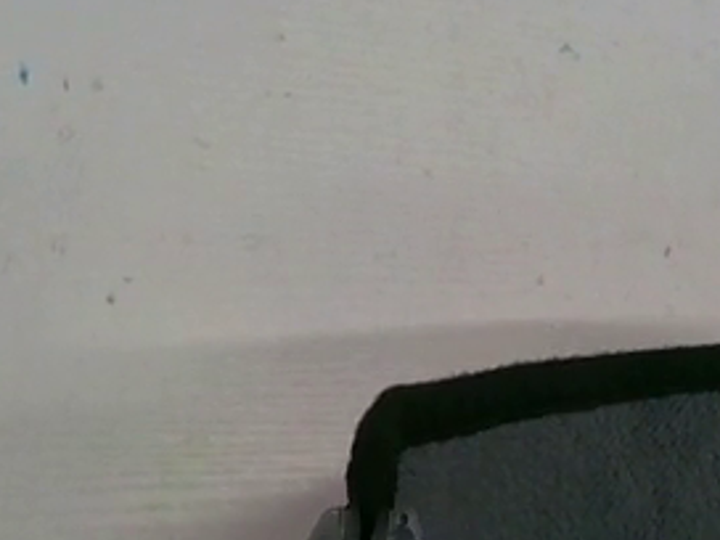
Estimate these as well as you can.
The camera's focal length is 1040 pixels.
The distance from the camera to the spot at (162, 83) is two hundred eighty-five millimetres.
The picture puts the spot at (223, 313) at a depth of two hundred sixty-eight millimetres.
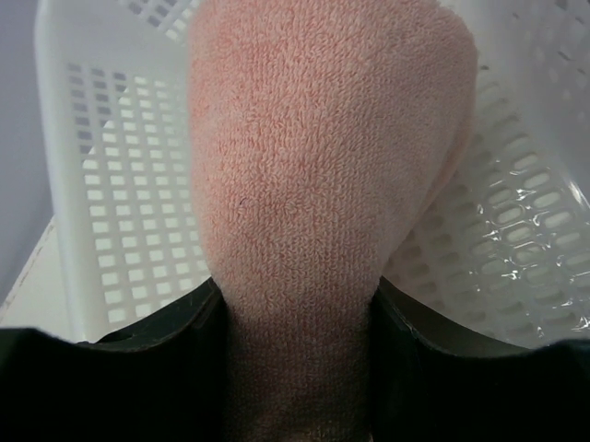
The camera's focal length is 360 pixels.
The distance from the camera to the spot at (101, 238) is one hundred ninety-eight millimetres.
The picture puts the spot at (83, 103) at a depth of two hundred twenty millimetres.
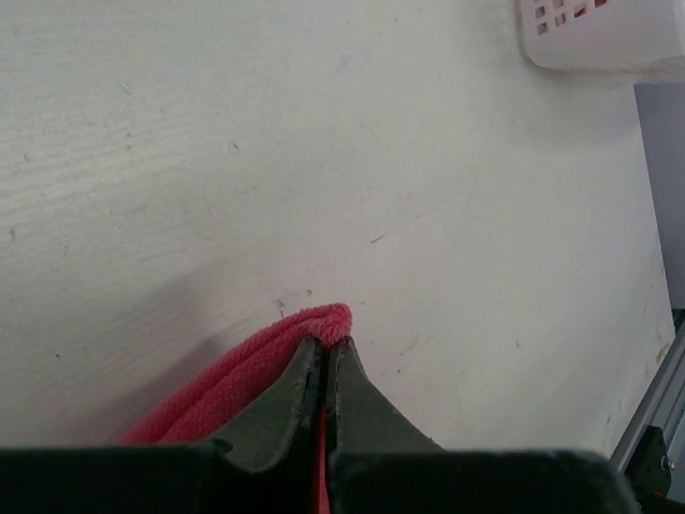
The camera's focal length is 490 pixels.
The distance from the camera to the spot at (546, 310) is three hundred forty-one millimetres.
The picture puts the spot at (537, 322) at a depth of three hundred thirty-two millimetres.
